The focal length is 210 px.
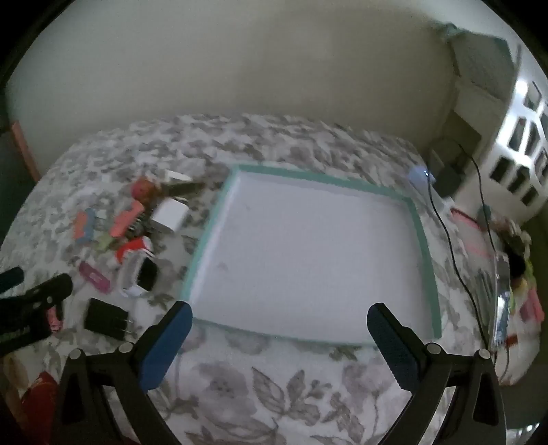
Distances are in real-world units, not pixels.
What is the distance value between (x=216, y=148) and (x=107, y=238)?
26.8cm

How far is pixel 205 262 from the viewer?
241mm

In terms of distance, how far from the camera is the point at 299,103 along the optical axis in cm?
49.3

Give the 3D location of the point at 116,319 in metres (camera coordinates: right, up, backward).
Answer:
(-0.183, -0.090, -0.176)

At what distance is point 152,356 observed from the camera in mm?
62

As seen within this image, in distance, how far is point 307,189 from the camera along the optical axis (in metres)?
0.323

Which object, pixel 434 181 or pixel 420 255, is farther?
pixel 434 181

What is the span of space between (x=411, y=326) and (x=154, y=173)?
48.4cm

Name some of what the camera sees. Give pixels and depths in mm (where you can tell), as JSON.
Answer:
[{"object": "black charger", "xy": [108, 319], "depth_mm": 169}, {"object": "shallow teal-rimmed tray", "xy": [423, 240], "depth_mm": 253}, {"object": "white watch", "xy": [139, 274], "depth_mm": 202}, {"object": "black cable", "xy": [451, 251]}]

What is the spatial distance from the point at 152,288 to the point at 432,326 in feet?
1.156

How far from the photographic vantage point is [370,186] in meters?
0.301

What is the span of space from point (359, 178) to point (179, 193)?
30.4cm

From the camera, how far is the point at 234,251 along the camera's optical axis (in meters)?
0.255

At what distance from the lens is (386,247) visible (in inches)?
10.63

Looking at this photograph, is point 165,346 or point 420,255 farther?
point 420,255

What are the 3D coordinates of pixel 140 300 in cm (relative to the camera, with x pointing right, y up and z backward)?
(-16.7, -7.2, -21.1)

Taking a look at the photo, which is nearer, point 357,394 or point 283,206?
point 357,394

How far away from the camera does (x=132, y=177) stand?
33.7 centimetres
